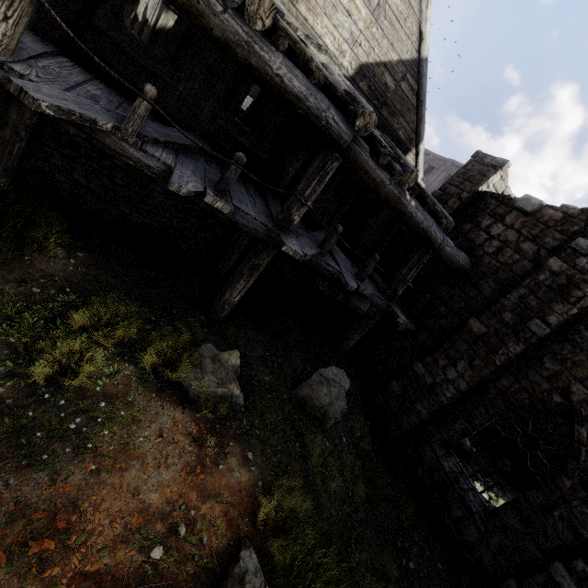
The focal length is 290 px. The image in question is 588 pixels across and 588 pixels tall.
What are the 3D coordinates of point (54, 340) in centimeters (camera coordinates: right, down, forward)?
(-331, 64, 407)

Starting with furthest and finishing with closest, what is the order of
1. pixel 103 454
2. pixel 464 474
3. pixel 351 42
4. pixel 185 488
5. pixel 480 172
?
pixel 480 172 → pixel 464 474 → pixel 351 42 → pixel 185 488 → pixel 103 454

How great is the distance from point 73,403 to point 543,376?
30.4 ft

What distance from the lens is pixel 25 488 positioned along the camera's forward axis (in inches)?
115

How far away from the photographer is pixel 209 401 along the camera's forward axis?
4906mm

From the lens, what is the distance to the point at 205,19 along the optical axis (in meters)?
3.96

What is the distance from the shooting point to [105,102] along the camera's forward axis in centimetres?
473

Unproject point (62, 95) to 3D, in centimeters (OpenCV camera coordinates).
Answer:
(-293, -251, 371)

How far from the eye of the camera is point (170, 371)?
4973mm

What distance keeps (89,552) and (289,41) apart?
6.86m

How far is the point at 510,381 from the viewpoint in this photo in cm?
738

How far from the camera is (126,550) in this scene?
298 centimetres

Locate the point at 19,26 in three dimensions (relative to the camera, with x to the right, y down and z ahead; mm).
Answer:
(-3274, -3197, 3510)

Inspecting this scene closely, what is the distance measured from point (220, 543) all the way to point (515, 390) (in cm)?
739

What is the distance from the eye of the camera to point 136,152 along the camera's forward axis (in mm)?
4387

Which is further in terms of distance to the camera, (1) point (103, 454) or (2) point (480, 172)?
(2) point (480, 172)

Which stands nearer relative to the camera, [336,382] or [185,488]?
[185,488]

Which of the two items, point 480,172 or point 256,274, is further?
point 480,172

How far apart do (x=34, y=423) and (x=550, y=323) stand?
979cm

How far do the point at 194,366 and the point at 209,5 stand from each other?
5.26 meters

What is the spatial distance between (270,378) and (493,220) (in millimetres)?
8468

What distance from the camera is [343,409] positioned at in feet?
24.7

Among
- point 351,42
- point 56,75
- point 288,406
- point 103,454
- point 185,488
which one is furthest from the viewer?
point 351,42
